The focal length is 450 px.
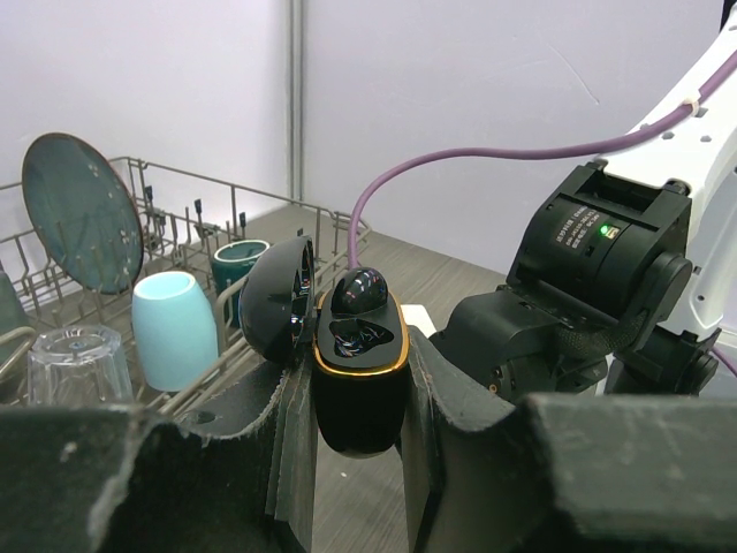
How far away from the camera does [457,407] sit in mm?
78

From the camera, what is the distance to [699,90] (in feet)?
0.849

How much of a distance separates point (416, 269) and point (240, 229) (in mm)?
362

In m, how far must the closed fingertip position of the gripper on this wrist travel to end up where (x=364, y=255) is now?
0.698

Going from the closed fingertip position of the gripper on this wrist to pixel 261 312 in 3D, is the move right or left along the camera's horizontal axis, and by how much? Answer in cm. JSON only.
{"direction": "left", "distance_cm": 1.9}

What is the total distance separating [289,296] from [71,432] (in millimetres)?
63

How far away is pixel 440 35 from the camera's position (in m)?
0.768

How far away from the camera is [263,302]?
95mm

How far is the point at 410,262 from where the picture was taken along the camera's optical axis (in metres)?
0.835

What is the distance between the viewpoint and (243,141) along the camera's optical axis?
0.913 meters

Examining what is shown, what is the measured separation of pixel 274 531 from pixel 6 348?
1.655 feet

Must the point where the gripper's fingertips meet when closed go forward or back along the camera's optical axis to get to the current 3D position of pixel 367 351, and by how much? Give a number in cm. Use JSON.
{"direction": "back", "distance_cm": 4.2}

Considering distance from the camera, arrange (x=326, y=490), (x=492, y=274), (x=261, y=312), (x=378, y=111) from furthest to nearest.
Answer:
(x=378, y=111) > (x=492, y=274) > (x=326, y=490) > (x=261, y=312)

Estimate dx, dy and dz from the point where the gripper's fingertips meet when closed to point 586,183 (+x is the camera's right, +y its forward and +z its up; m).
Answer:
(0.127, 0.108, 0.073)

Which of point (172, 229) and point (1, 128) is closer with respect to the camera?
point (1, 128)

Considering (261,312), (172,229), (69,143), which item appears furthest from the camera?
(172,229)

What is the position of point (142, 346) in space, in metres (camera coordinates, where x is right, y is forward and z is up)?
(-0.222, 0.438, -0.065)

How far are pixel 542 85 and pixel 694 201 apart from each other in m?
0.556

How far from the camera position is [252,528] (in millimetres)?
67

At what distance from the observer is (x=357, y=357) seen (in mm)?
105

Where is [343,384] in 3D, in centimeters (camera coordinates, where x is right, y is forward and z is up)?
(-0.6, 10.3, -2.4)

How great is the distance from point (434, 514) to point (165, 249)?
0.810 metres

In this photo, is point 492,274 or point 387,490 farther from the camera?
point 492,274

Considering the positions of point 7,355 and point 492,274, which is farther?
point 492,274

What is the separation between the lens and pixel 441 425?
0.069 metres

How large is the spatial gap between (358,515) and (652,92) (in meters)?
0.670

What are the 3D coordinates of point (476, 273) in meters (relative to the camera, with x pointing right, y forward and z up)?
(0.192, 0.819, 0.010)
